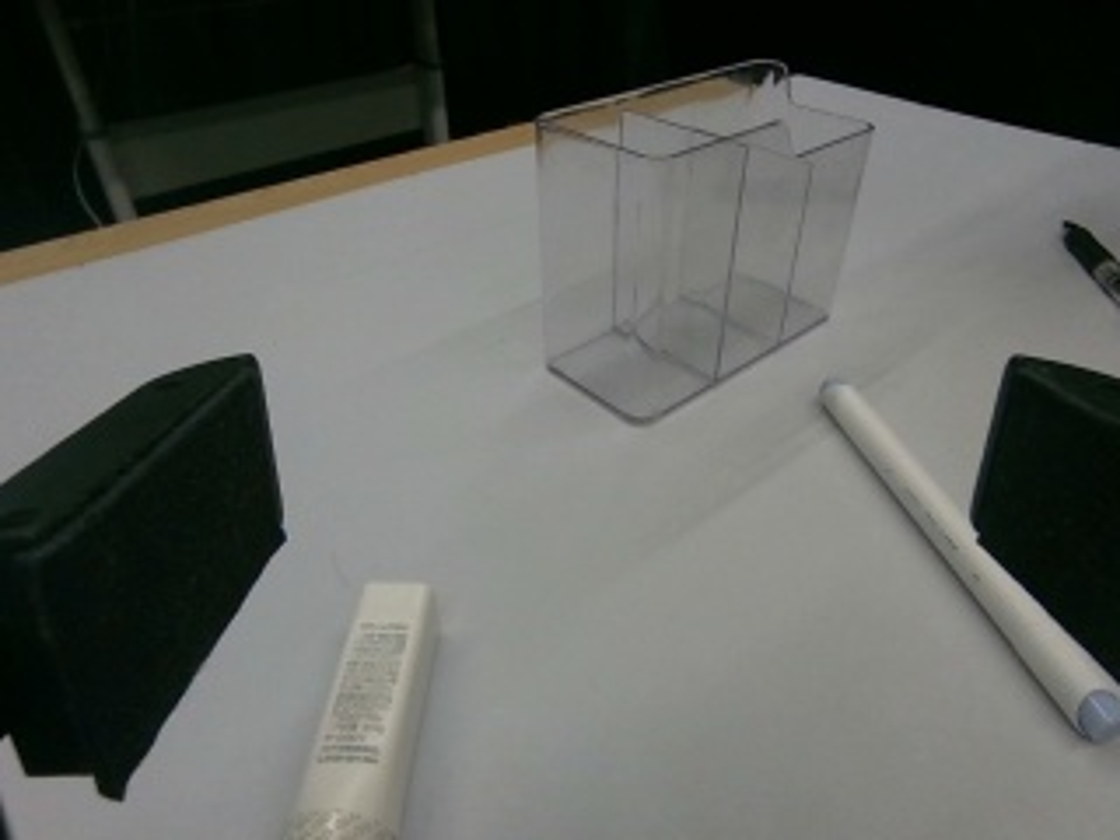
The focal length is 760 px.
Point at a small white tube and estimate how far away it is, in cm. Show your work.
Location: (365, 698)
Edge pixels: (326, 702), (416, 730)
Size in the image = √((416 - 326)² + (730 - 702)²) = 94 px
Physical size ≈ 2.2 cm
Distance from the camera = focal length × physical size / size in the image = 760 × 2.2 / 94 = 17.8 cm
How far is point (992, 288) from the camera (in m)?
0.371
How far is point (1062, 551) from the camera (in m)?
0.083
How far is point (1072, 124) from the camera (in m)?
0.693
